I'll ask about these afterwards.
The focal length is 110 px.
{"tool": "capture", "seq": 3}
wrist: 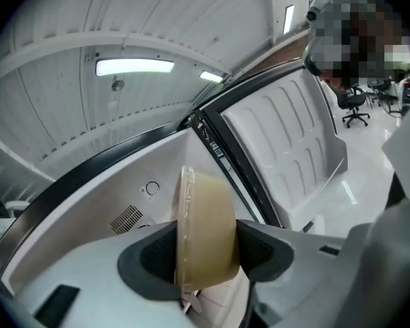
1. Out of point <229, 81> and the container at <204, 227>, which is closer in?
the container at <204, 227>
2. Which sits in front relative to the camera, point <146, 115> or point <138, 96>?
point <138, 96>
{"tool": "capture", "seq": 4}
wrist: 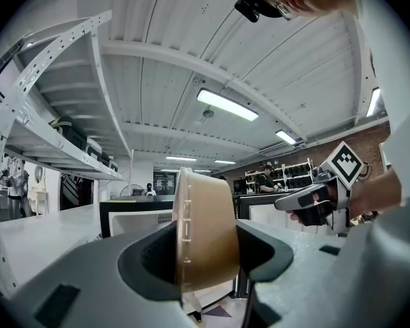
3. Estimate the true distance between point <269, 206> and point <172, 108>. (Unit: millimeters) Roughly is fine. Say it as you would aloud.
two thousand three hundred seventy-one millimetres
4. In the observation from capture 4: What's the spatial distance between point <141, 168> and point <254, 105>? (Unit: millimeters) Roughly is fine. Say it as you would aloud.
four thousand eight hundred fifty-eight millimetres
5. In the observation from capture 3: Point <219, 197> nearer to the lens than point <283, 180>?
yes
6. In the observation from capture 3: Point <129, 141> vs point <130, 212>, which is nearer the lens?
point <129, 141>
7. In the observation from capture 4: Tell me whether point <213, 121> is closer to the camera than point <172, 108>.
no
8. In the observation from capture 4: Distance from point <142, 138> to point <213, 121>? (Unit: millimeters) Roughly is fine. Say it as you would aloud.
two thousand two hundred forty-four millimetres
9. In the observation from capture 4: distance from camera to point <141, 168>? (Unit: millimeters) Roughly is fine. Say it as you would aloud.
four thousand four hundred eighty-six millimetres
